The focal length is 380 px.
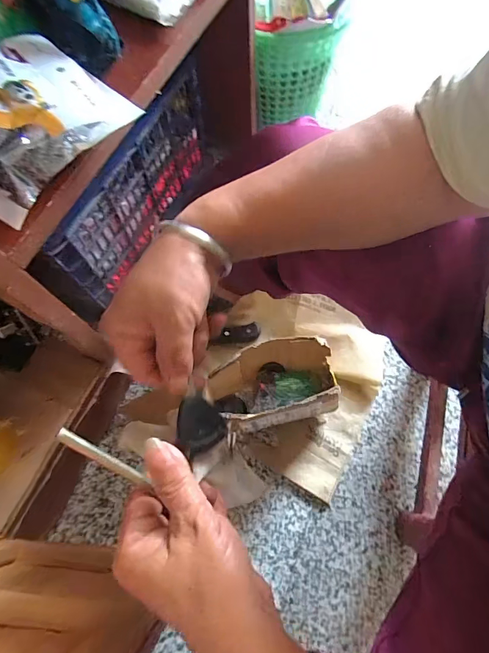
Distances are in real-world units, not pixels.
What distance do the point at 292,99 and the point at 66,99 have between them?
63.0cm

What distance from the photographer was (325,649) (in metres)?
0.580

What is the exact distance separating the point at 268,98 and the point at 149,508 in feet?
2.758

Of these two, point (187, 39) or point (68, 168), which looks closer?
point (68, 168)

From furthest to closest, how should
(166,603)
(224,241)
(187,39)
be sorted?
1. (187,39)
2. (224,241)
3. (166,603)

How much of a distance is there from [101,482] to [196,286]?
1.784 feet

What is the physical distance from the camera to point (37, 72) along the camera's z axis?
1.119 ft

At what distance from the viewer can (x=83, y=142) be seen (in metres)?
0.360

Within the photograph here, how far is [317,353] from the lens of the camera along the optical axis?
629 mm

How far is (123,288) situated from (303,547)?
552 mm

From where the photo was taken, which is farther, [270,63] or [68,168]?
[270,63]

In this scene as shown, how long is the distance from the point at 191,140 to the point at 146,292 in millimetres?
652

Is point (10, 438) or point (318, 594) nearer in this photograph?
point (10, 438)

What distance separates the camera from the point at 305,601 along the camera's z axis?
23.41 inches

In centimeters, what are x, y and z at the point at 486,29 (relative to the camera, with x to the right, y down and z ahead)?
(20.8, -25.7, 30.1)

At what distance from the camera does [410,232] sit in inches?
11.32

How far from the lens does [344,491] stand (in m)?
0.639

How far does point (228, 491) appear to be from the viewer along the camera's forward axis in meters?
0.365

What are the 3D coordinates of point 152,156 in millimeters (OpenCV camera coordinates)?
(-164, -306, 669)

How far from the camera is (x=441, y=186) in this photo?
0.254 m

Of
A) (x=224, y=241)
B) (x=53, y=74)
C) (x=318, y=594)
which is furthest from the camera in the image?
(x=318, y=594)

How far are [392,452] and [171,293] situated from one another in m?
0.564

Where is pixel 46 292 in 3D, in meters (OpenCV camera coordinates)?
(-0.205, -0.037, 0.406)
